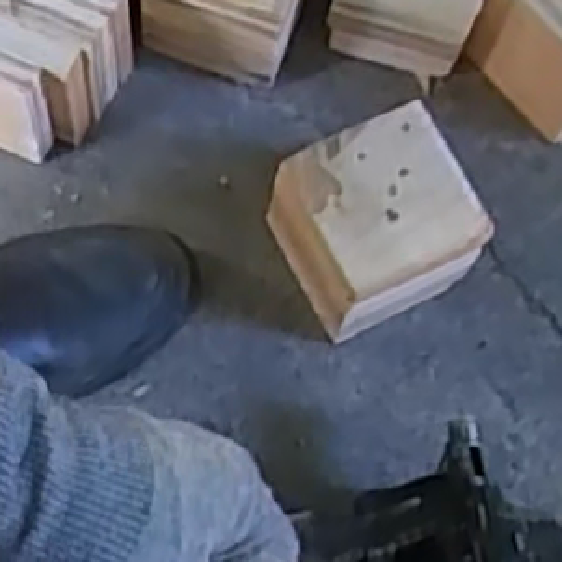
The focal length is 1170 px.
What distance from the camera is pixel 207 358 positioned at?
2.293 ft

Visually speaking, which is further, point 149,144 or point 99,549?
point 149,144

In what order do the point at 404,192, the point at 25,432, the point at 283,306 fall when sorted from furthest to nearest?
the point at 283,306 > the point at 404,192 > the point at 25,432

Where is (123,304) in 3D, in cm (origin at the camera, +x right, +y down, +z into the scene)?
(-9.0, 1.3, 66.3)

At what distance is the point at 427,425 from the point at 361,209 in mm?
147

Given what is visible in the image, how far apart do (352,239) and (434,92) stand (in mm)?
191

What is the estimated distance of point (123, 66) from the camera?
2.502 feet

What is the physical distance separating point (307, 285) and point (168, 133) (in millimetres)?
140

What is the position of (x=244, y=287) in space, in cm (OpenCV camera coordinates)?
(-2.3, 0.4, 73.7)

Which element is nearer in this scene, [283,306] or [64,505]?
[64,505]

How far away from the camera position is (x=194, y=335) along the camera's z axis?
0.701m

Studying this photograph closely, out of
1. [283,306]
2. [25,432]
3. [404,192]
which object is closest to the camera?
[25,432]

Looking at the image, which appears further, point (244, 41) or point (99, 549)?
point (244, 41)

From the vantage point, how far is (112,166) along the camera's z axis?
75.6 centimetres

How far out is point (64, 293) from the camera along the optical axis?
0.660 meters

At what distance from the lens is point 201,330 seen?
0.707 meters

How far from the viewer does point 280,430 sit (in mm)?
700

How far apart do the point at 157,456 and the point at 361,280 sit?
296mm

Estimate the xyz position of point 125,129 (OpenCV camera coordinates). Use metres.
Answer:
(-0.102, -0.099, 0.762)

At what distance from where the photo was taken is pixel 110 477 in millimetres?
362

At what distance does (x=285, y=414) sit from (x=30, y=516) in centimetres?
37.0

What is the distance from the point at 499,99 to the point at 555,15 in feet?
0.251

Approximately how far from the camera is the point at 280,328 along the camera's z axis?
2.403 ft
